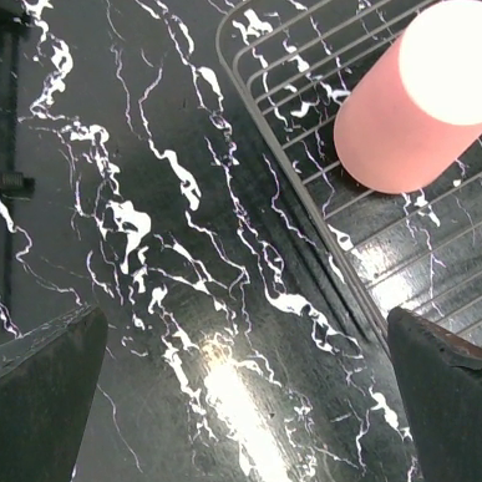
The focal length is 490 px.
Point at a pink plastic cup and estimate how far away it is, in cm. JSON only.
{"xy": [453, 71], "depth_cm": 22.5}
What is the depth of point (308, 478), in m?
0.36
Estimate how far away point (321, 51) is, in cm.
38.7
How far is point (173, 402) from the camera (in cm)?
37.5
